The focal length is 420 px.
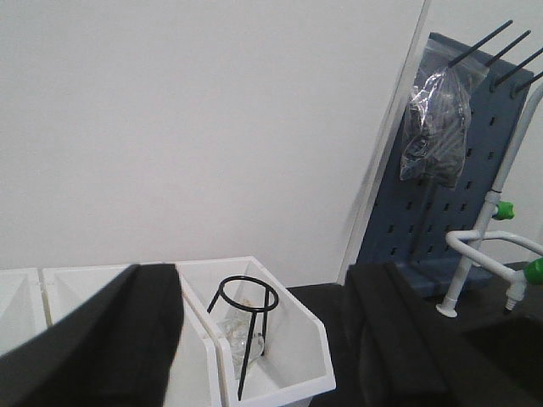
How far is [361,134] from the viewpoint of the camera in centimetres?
80.6

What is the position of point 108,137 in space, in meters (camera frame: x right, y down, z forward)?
(-0.201, -0.067, 0.568)

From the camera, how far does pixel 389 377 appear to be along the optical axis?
81 millimetres

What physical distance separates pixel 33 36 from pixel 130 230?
0.940 feet

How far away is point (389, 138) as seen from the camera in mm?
826

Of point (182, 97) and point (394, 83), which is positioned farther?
point (394, 83)

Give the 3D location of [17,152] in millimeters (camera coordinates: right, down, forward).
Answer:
(-294, -43, 520)

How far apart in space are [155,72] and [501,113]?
2.624 ft

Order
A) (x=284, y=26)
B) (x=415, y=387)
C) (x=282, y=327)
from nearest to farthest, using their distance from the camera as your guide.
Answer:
1. (x=415, y=387)
2. (x=282, y=327)
3. (x=284, y=26)

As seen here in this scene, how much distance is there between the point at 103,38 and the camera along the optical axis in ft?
1.716

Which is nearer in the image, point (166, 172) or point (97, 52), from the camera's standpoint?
point (97, 52)

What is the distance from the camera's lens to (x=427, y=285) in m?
0.906

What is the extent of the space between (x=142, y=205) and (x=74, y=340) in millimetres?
561

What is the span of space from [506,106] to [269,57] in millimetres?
638

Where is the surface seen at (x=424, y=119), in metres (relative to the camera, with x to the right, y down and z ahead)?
(0.313, -0.127, 0.785)

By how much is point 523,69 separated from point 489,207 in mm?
352

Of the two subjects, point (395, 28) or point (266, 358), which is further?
point (395, 28)

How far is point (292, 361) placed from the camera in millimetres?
569

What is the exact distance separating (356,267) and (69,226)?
542 millimetres

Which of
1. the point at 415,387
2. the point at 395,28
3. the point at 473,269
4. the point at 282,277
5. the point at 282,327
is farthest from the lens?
the point at 473,269

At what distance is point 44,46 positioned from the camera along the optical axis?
494mm

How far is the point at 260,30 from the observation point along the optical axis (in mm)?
624

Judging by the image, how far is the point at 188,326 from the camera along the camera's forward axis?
18.98 inches
